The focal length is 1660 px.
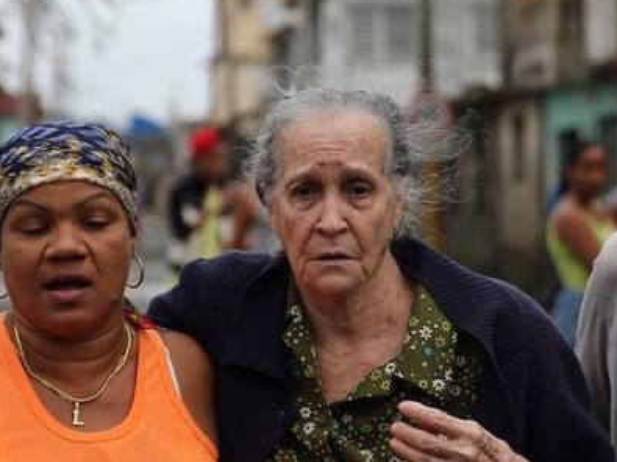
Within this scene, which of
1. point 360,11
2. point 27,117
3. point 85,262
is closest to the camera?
point 85,262

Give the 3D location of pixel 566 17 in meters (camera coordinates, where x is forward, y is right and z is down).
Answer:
(27.42, 4.27, -3.53)

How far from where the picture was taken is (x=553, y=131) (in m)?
28.9

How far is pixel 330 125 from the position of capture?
3222 mm

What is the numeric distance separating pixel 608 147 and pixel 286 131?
2315 cm

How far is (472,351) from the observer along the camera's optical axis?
321 centimetres

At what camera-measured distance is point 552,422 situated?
10.5 feet

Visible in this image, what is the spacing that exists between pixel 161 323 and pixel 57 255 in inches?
17.8

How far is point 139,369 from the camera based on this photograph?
3.15 meters

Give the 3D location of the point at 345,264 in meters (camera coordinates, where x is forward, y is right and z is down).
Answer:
(3.14, 0.07, 0.06)

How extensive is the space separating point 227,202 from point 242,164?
725cm

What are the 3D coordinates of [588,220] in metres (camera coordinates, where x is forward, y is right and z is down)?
(9.00, 1.52, -0.06)

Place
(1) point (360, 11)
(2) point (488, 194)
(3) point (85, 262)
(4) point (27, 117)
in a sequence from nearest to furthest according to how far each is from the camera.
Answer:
(3) point (85, 262) → (4) point (27, 117) → (2) point (488, 194) → (1) point (360, 11)

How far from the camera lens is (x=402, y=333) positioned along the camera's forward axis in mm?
3234

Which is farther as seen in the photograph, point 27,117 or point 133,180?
point 27,117

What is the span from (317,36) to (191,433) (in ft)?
156

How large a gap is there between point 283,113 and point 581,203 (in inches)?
235

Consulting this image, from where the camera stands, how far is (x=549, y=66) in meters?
28.2

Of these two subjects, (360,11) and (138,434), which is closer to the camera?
(138,434)

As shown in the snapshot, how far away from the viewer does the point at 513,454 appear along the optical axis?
3.05m

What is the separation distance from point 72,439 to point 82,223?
0.38m

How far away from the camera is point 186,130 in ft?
261

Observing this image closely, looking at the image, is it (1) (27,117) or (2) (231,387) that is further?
(1) (27,117)
